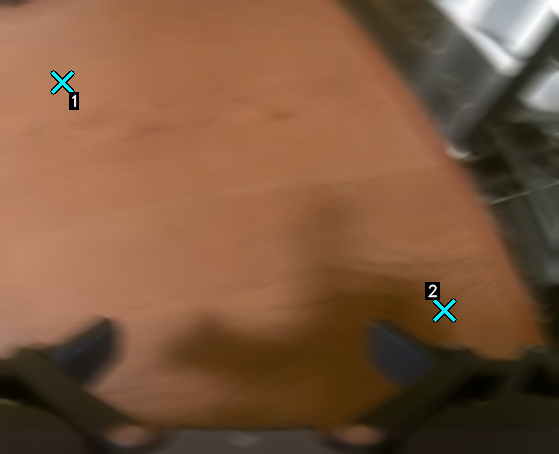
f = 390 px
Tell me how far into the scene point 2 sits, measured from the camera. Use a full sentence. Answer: Point 2 is at a depth of 27.7 cm.
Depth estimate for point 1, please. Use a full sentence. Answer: Point 1 is at a depth of 29.0 cm.
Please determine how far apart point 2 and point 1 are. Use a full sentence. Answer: The distance separating point 2 and point 1 is roughly 37.7 cm.
